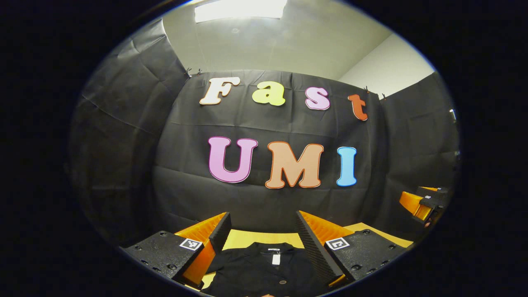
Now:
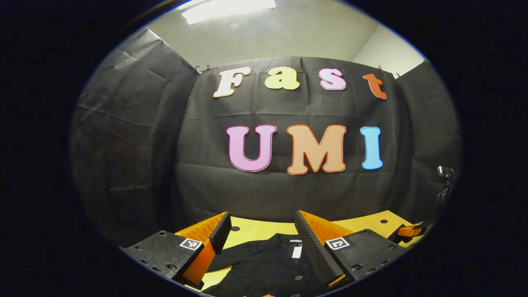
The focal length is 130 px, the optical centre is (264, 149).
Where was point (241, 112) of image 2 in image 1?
[225, 123]
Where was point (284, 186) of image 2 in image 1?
[261, 198]
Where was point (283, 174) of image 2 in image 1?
[260, 187]
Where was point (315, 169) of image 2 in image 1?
[291, 184]
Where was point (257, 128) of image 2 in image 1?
[239, 141]
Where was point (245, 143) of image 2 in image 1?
[225, 155]
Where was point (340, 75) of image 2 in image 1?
[325, 94]
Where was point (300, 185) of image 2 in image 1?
[277, 198]
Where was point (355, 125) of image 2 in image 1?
[333, 144]
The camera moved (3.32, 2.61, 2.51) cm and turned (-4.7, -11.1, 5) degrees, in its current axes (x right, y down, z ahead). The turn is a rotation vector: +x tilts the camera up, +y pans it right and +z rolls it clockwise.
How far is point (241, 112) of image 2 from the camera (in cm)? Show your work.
Same point in image 1: (225, 123)
Lens distortion: too large to triangulate
Estimated depth ≈ 82.7 cm
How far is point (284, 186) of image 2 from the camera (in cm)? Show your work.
Same point in image 1: (261, 198)
Lens distortion: too large to triangulate
Estimated depth ≈ 69.2 cm
